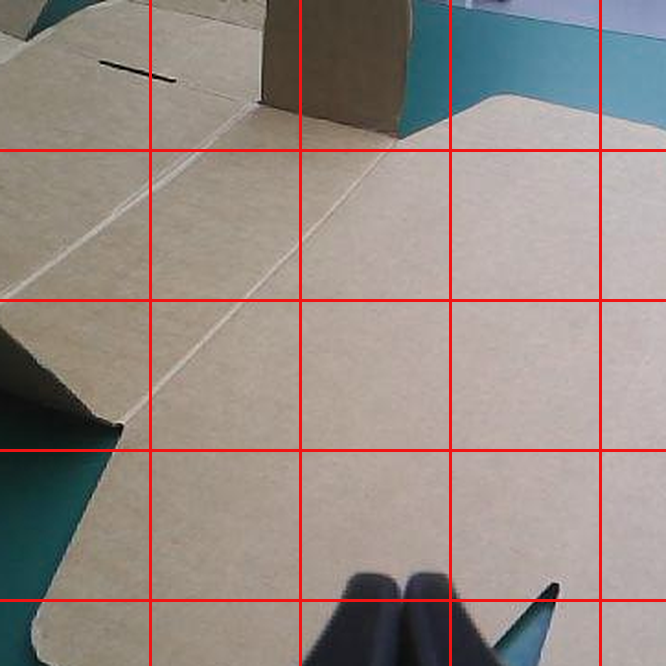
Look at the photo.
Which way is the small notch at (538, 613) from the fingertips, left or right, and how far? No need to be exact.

Looks like 5 centimeters to the right.

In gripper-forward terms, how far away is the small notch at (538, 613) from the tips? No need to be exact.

16 centimeters in the pointing direction.

